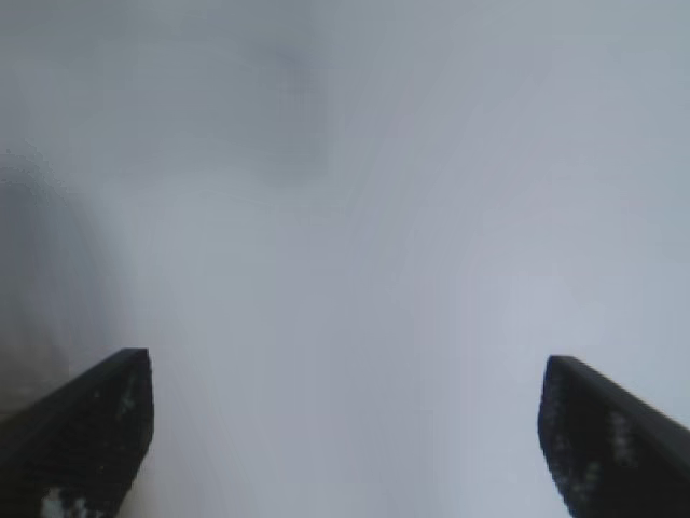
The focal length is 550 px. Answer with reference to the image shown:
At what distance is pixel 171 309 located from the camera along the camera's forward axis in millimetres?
280

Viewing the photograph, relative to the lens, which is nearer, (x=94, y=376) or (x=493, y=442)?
(x=94, y=376)

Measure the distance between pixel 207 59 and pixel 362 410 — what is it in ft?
0.624

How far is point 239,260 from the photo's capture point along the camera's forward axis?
0.277 metres

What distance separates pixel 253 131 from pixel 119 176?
0.070 metres

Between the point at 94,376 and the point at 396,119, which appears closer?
the point at 94,376

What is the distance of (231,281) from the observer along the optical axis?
0.278 m

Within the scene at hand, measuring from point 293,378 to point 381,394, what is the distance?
0.045 m

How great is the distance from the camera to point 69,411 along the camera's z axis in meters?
0.089

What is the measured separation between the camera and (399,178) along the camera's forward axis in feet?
0.890

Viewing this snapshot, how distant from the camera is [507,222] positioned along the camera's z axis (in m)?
0.273

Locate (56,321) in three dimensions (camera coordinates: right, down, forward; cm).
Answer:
(-14.7, 3.7, 28.1)

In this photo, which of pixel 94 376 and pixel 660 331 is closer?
pixel 94 376

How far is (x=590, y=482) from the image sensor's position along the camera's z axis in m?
0.102

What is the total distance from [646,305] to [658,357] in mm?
27

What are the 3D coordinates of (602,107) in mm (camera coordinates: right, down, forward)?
(121, -67, 267)

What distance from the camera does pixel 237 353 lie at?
0.282 metres

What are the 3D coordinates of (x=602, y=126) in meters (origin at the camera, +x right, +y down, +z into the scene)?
(0.122, -0.058, 0.268)

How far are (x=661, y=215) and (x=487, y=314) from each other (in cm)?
9.6

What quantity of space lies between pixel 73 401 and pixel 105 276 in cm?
20.2

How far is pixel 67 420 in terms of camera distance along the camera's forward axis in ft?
0.286
